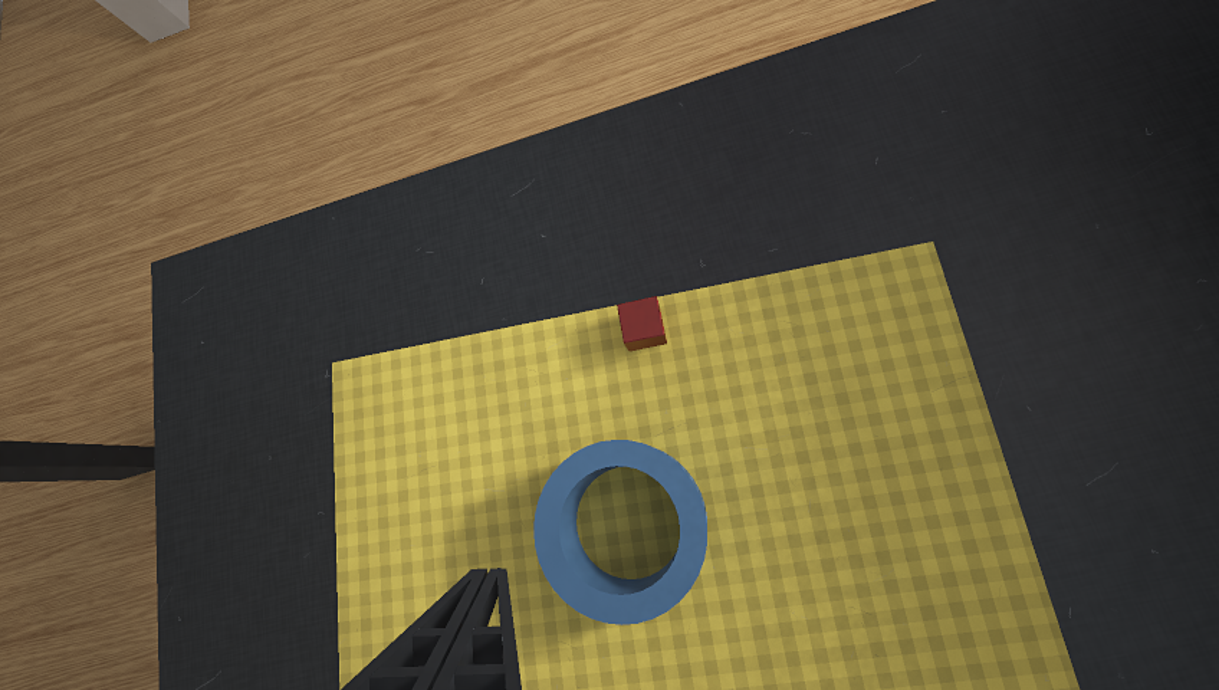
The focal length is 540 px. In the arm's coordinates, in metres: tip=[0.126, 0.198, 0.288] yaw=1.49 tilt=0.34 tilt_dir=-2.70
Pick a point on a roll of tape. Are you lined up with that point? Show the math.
Roll of tape: pixel (572, 558)
Going straight down, the gripper lands at: (634, 505)
Gap right in the image ≈ -0.037 m
Gap up in the image ≈ -0.031 m
Image right, in the arm's axes = (cos(yaw), sin(yaw)) = (cos(1.49), sin(1.49)) = (0.081, 0.997)
Image up, in the arm's axes = (-sin(yaw), cos(yaw)) = (-0.997, 0.081)
Move = gap right × image right + gap up × image up = -0.037 × (0.081, 0.997) + (-0.031) × (-0.997, 0.081) = (0.028, -0.039) m
Target = tip + move = (0.126, 0.198) + (0.028, -0.039) = (0.154, 0.159) m
Distance to move = √(0.028² + (-0.039)²) = 0.048 m
Lined up (within 0.02 m)? 0.048 ≥ 0.02, so no
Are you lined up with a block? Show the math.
Block: pixel (641, 324)
Going straight down, the gripper lands at: (634, 505)
Gap right in the image ≈ 0.014 m
Gap up in the image ≈ 0.124 m
Image right, in the arm's axes = (cos(yaw), sin(yaw)) = (cos(1.49), sin(1.49)) = (0.081, 0.997)
Image up, in the arm's axes = (-sin(yaw), cos(yaw)) = (-0.997, 0.081)
Move = gap right × image right + gap up × image up = 0.014 × (0.081, 0.997) + 0.124 × (-0.997, 0.081) = (-0.122, 0.024) m
Target = tip + move = (0.126, 0.198) + (-0.122, 0.024) = (0.004, 0.222) m
Distance to move = √((-0.122)² + 0.024²) = 0.124 m
Lined up (within 0.02 m)? 0.124 ≥ 0.02, so no
